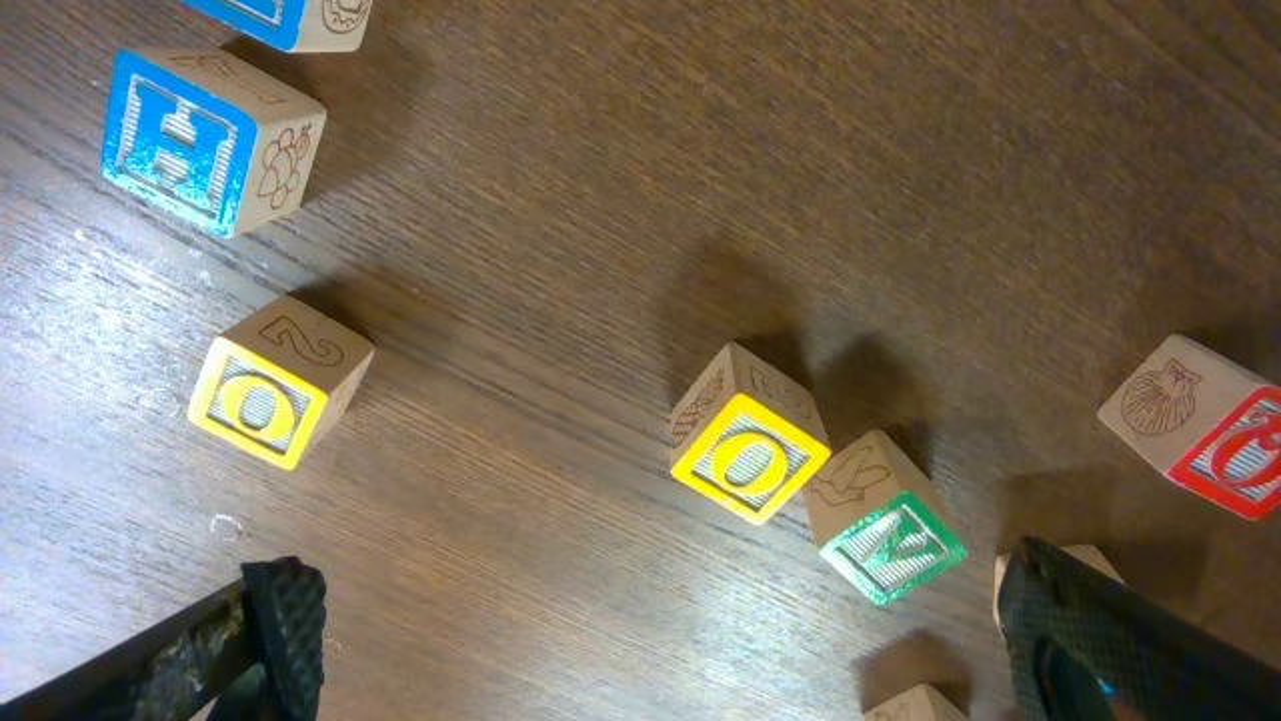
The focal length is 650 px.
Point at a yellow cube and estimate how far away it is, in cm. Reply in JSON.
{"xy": [287, 363], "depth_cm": 16.4}
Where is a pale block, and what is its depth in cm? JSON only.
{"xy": [1193, 409], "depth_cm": 15.9}
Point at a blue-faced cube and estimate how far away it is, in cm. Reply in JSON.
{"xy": [277, 29], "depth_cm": 12.7}
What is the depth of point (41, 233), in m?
0.183
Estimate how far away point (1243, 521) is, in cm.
19.9
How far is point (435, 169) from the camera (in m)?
0.168
